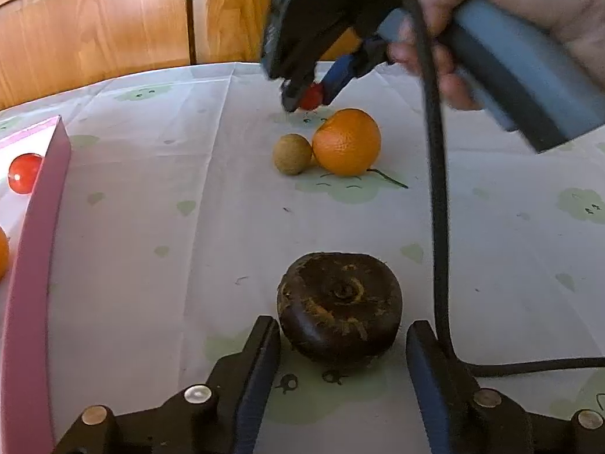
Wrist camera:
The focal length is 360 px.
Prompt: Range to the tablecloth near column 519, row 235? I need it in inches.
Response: 7.1

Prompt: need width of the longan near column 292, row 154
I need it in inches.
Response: 0.9

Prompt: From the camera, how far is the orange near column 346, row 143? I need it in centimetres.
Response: 19.2

